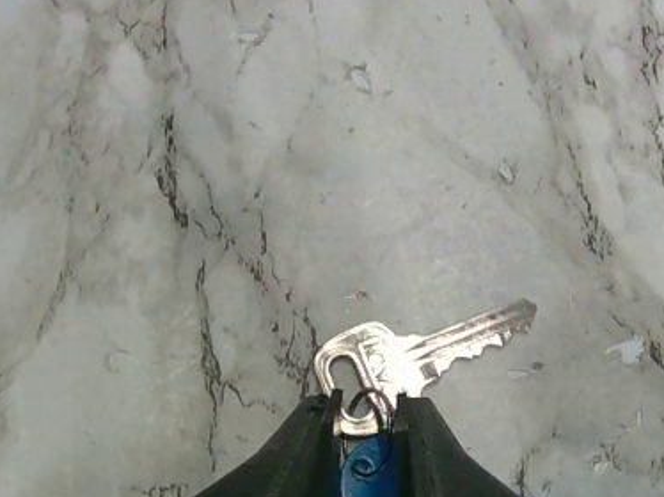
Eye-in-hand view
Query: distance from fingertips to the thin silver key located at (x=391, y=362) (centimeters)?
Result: About 1.5 centimeters
